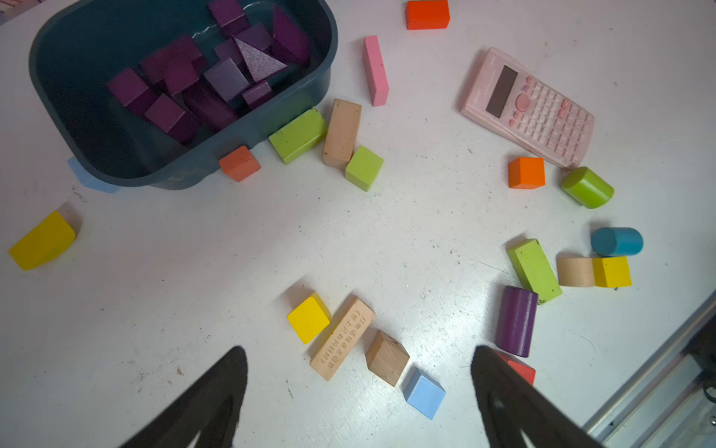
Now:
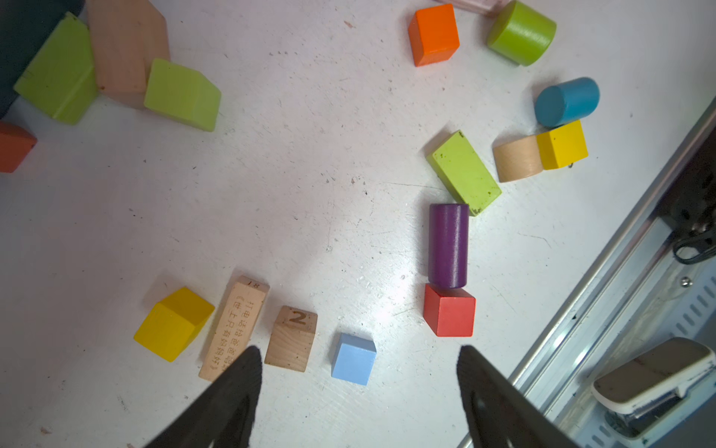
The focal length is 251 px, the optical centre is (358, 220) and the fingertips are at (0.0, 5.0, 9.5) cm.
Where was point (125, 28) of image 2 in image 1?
[349, 125]
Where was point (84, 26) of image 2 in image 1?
[320, 116]
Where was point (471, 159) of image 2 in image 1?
[542, 262]
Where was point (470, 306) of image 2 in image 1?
[530, 375]
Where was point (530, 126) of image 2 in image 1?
[586, 250]
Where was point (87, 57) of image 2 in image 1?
[315, 132]
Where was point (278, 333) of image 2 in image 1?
[384, 347]
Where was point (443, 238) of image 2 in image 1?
[514, 314]
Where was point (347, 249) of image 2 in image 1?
[436, 300]
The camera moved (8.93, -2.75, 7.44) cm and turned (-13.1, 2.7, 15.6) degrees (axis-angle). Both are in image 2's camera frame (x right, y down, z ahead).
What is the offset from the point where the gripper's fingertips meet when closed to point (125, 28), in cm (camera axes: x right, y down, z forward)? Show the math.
In image 1: (349, 125)
Lens distortion: small
Corrected for the turn = (349, 125) rotated by (13.1, -2.7, -15.6) degrees = (298, 61)
Shift in x = 298 - 125 = 173 px
Pixels from centre = 298 - 358 = -60 px
Depth = (focal length × move right - pixels from centre × move ahead) / shift = (251 × 8.93 - (-60) × 7.44) / 173 = (2241.43 - (-446.4)) / 173 = 2687.83 / 173 = 15.5 cm
Right of the camera ≈ -14.5 cm
Down from the camera ≈ -11.1 cm
Offset = (right, down, depth) - fingertips = (-14.5, -11.1, 15.5) - (0.0, 5.0, 9.5) = (-14.5, -16.1, 6.0) cm
Between the fingers? no
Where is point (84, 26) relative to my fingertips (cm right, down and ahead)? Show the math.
In image 1: (320, 116)
Lens distortion: small
Corrected for the turn = (320, 116) rotated by (13.1, -2.7, -15.6) degrees = (263, 58)
Shift in x = 263 - 84 = 179 px
Pixels from centre = 263 - 358 = -95 px
Depth = (focal length × move right - pixels from centre × move ahead) / shift = (251 × 8.93 - (-95) × 7.44) / 179 = (2241.43 - (-706.8)) / 179 = 2948.23 / 179 = 16.5 cm
Right of the camera ≈ -18.1 cm
Down from the camera ≈ -12.0 cm
Offset = (right, down, depth) - fingertips = (-18.1, -12.0, 16.5) - (0.0, 5.0, 9.5) = (-18.1, -17.0, 7.0) cm
Between the fingers? no
